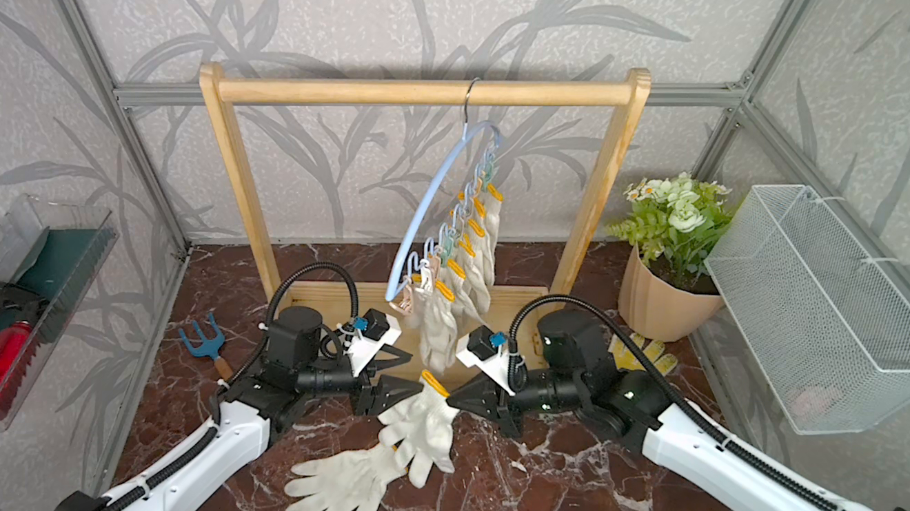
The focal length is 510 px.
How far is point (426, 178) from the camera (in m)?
1.14
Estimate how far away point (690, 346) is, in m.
1.05
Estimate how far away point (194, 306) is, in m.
1.12
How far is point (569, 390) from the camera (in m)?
0.62
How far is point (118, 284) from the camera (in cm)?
102.0
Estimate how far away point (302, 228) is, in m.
1.25
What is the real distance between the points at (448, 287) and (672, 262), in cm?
52.3
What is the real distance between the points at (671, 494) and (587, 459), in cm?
14.3
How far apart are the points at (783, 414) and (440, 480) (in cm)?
52.2
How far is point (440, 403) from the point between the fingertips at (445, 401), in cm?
1.3
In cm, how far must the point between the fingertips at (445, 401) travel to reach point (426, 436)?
7.5
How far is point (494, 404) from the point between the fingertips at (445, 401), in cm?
7.9
